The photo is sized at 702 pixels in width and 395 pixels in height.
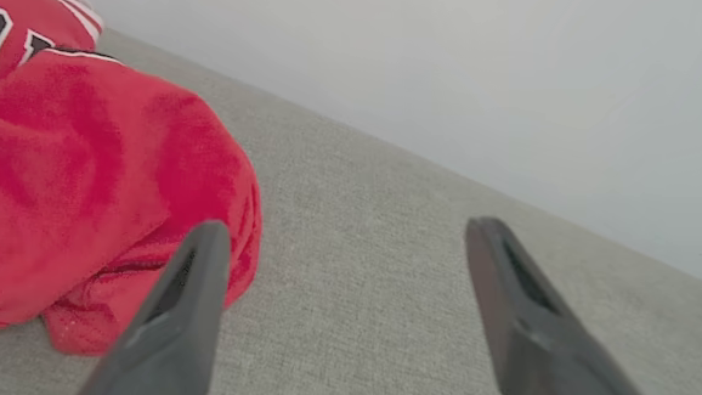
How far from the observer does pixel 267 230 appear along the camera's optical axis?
1.044 ft

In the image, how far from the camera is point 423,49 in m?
0.59

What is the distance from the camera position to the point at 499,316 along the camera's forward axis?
86 mm

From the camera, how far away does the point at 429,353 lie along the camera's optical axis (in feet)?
0.97

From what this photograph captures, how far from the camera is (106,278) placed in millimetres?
226

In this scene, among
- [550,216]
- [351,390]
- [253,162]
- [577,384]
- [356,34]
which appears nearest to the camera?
[577,384]

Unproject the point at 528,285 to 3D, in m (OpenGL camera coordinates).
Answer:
(0.025, -0.013, -0.087)

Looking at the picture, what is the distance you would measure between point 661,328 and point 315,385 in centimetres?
26.0

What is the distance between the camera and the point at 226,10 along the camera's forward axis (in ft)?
1.91

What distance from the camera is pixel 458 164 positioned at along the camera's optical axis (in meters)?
0.66

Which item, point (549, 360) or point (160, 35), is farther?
point (160, 35)

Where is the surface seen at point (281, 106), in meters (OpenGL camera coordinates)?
(-0.052, 0.067, -0.442)

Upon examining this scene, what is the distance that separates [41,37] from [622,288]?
1.263 ft

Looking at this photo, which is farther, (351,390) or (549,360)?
(351,390)

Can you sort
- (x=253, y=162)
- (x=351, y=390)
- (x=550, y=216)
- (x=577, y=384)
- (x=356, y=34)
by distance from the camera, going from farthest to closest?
(x=356, y=34) > (x=550, y=216) > (x=253, y=162) > (x=351, y=390) > (x=577, y=384)

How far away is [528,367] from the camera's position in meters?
0.08

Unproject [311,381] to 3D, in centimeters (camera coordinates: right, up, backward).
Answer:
(-1.7, -7.7, -25.8)

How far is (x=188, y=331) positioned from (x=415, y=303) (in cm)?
24.6

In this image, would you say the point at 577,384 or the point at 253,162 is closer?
the point at 577,384

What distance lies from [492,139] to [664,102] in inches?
7.15

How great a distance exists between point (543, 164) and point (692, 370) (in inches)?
12.60

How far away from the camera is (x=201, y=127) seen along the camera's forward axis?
10.32 inches

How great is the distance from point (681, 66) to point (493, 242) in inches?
23.97
